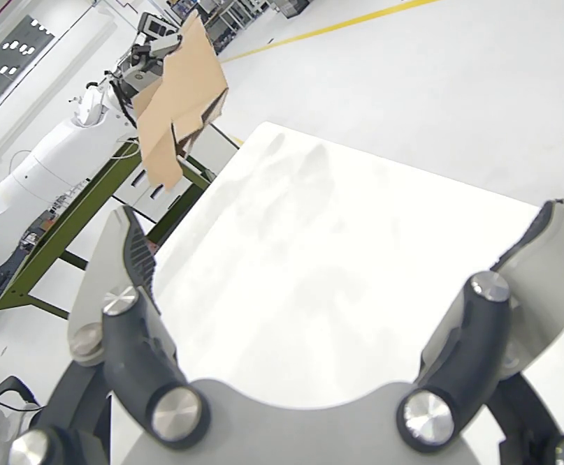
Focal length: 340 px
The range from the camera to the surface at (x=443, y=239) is 30.0 centimeters.
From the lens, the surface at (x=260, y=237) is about 55.1 centimeters away.
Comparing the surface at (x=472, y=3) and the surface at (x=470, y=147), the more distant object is the surface at (x=472, y=3).
